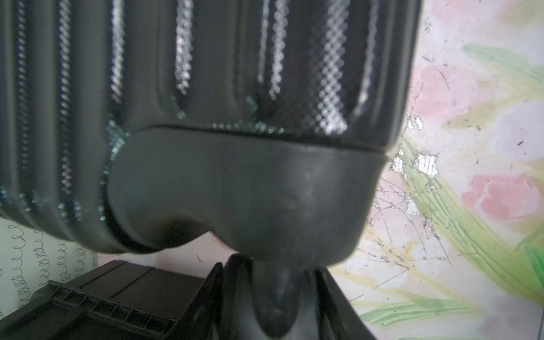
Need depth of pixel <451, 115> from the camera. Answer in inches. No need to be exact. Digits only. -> 9
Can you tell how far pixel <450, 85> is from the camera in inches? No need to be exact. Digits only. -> 9
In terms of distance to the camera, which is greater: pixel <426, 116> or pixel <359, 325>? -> pixel <426, 116>
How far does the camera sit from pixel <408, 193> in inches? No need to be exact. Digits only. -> 9
